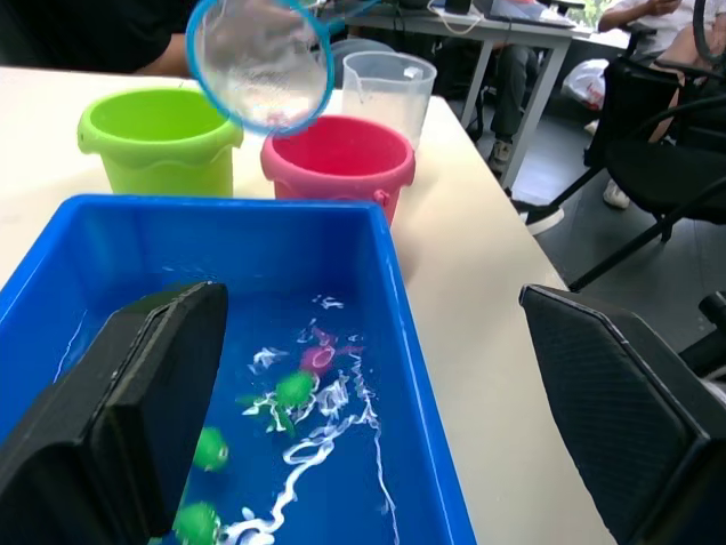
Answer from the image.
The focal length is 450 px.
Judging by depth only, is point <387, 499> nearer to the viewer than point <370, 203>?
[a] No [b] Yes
[b] Yes
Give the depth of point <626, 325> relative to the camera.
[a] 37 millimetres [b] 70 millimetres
[b] 70 millimetres
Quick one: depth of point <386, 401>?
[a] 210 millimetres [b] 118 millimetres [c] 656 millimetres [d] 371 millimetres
[a] 210 millimetres
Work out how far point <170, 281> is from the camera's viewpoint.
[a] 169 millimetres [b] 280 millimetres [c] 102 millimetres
[b] 280 millimetres
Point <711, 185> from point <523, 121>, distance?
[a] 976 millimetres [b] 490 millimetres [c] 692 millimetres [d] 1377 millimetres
[b] 490 millimetres
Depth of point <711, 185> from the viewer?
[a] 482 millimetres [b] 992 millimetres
[b] 992 millimetres
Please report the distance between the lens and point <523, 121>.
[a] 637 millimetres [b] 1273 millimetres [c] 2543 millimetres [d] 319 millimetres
[b] 1273 millimetres
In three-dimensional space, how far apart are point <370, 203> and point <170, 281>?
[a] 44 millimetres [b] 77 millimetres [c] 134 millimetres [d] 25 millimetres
[c] 134 millimetres
